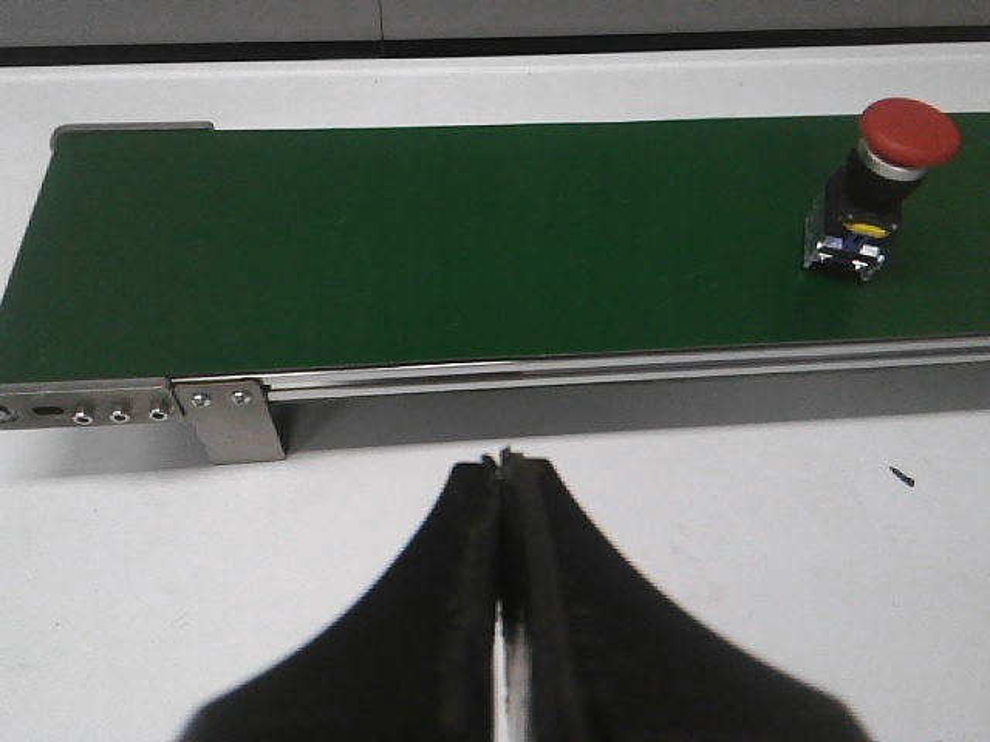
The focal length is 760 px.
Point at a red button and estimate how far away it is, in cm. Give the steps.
Pixel: (905, 132)
Edge pixels: (863, 132), (959, 132)
Span in the image = 959 − 863 = 96 px
Physical span ≈ 3.8 cm
Depth = focal length × physical span ÷ span in the image = 760 × 3.8 ÷ 96 = 30.1 cm
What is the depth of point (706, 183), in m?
0.387
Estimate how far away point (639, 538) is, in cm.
34.9
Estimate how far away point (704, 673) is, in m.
0.060
